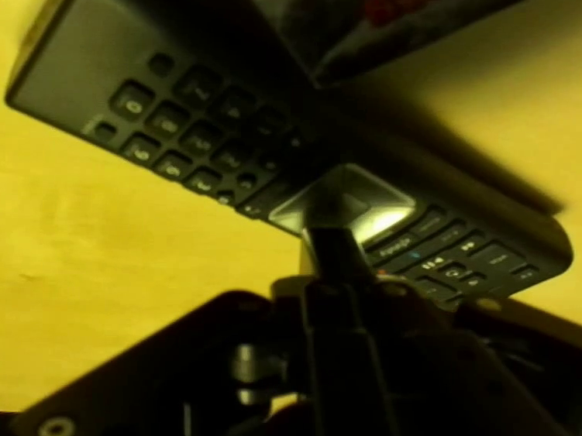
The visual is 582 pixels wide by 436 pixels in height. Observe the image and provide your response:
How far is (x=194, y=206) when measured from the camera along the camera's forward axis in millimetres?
208

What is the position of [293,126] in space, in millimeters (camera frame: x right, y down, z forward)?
(0, -24, 147)

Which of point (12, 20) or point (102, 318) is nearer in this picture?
point (12, 20)

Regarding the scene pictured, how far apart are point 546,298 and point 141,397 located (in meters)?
0.239

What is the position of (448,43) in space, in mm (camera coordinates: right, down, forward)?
(43, -48, 163)

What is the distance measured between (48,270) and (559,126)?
20.2 centimetres

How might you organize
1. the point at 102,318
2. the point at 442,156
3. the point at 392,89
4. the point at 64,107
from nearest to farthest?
the point at 64,107 < the point at 392,89 < the point at 442,156 < the point at 102,318

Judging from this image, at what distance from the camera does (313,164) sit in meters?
0.160

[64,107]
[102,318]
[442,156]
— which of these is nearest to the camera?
[64,107]

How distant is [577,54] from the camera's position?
16.9cm

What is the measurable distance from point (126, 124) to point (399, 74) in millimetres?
81

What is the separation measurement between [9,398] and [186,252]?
21.8 cm

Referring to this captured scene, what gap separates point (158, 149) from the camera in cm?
14.9

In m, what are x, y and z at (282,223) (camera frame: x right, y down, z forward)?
(-0.003, 0.002, 0.180)

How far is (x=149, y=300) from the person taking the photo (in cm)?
26.2

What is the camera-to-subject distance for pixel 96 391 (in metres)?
0.091

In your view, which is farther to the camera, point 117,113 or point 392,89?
point 392,89

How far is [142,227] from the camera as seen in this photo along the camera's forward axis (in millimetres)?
216

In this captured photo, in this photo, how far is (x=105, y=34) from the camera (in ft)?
0.396

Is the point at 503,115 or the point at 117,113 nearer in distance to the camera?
the point at 117,113

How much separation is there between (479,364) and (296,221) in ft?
0.290

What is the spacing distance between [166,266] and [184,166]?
9.4 cm

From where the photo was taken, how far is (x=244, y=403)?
12.3 cm
